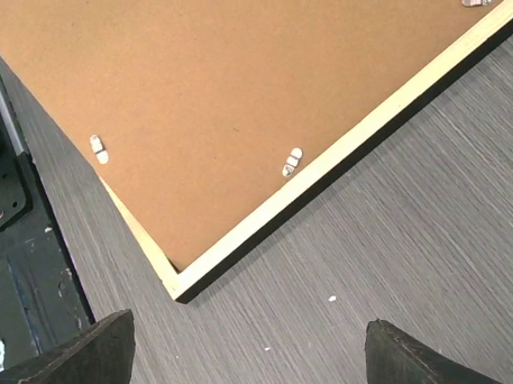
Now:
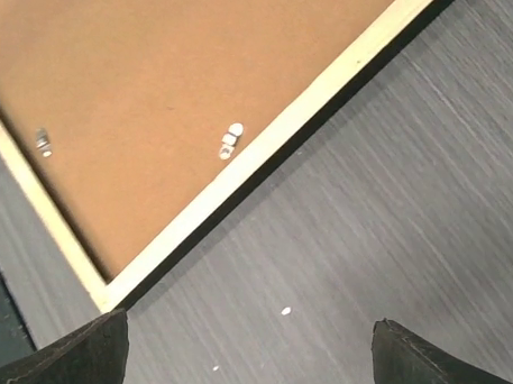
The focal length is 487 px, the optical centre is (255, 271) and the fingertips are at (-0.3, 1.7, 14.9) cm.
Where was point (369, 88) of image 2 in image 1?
[405, 128]
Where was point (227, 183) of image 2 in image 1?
[286, 195]
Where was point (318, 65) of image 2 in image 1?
[365, 108]
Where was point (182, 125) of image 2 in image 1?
[247, 145]
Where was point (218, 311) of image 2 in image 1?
[272, 300]
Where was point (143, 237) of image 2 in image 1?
[210, 237]
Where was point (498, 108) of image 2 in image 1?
[505, 143]
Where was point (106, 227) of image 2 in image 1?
[172, 228]
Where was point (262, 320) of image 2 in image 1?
[311, 306]
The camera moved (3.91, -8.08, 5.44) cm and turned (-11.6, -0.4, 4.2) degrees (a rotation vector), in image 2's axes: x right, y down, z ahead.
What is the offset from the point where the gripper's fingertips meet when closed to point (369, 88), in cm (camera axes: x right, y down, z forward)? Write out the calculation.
In image 1: (405, 128)
Lens distortion: small
Without the rotation = (405, 128) rotated by (11.6, 0.4, -4.2) degrees = (407, 0)
Disparity in y = 0 - 88 = -88 px
Pixels from centre = 0 - 271 = -271 px
Depth = (focal length × move down - pixels from centre × move ahead) / disparity = (487 × (-8.08) - (-271) × 5.44) / (-88) = (-3934.96 - (-1474.24)) / (-88) = -2460.72 / (-88) = 28.0 cm
Right of the camera = (x - centre x) × depth / focal length = (369 - 255) × 28.0 / 487 = 6.6 cm
Down from the camera = (y - centre y) × depth / focal length = (88 - 271) × 28.0 / 487 = -10.5 cm
Offset = (right, down, depth) - fingertips = (6.6, -10.5, 28.0) - (-0.3, 1.7, 14.9) = (6.9, -12.2, 13.1) cm
Is that point where the fingertips would close? no
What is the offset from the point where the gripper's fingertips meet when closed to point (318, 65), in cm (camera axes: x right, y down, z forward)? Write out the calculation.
In image 1: (365, 108)
Lens distortion: small
Without the rotation = (365, 108) rotated by (11.6, 0.4, -4.2) degrees = (362, -21)
Disparity in y = -21 - 65 = -86 px
Pixels from centre = -21 - 271 = -292 px
Depth = (focal length × move down - pixels from centre × move ahead) / disparity = (487 × (-8.08) - (-292) × 5.44) / (-86) = (-3934.96 - (-1588.48)) / (-86) = -2346.48 / (-86) = 27.3 cm
Right of the camera = (x - centre x) × depth / focal length = (318 - 255) × 27.3 / 487 = 3.5 cm
Down from the camera = (y - centre y) × depth / focal length = (65 - 271) × 27.3 / 487 = -11.5 cm
Offset = (right, down, depth) - fingertips = (3.5, -11.5, 27.3) - (-0.3, 1.7, 14.9) = (3.8, -13.2, 12.4) cm
Is that point where the fingertips would close? no
